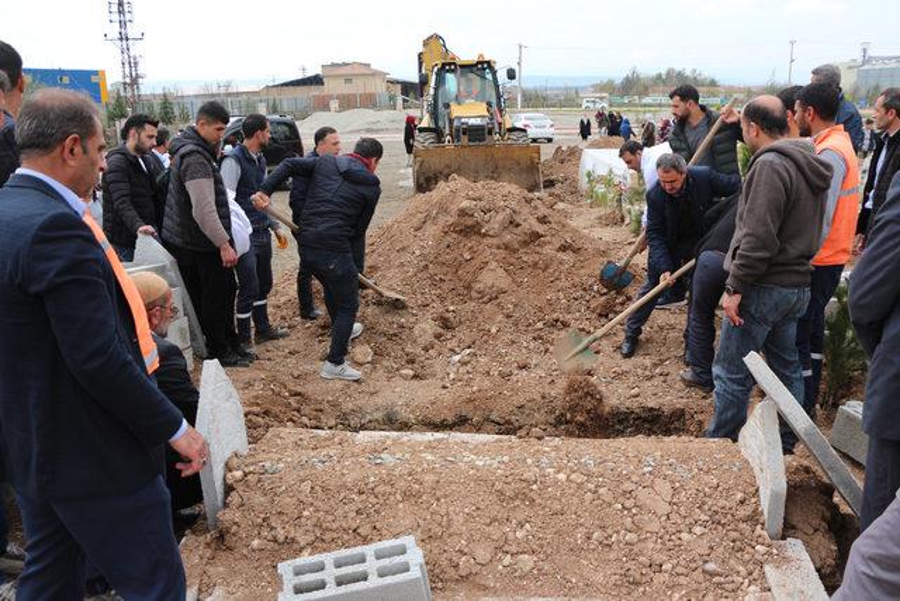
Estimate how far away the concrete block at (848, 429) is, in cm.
395.3
